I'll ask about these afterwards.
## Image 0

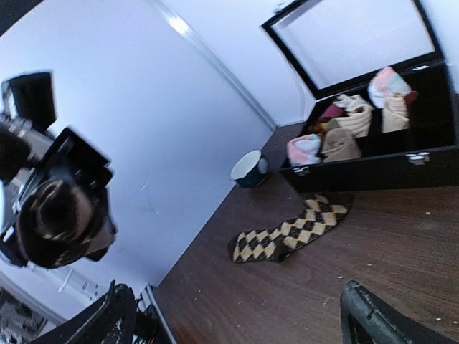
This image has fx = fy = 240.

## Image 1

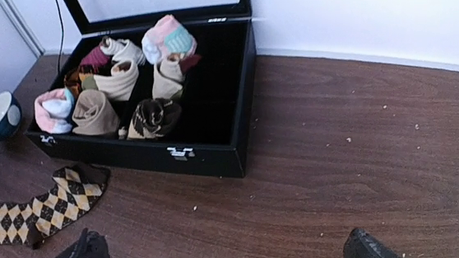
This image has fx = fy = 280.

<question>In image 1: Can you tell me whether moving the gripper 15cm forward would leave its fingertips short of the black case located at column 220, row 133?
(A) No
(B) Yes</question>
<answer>(B)</answer>
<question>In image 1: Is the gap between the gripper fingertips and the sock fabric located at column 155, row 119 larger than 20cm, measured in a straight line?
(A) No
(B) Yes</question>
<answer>(B)</answer>
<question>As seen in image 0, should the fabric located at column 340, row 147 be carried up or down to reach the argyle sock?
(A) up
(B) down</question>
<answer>(B)</answer>
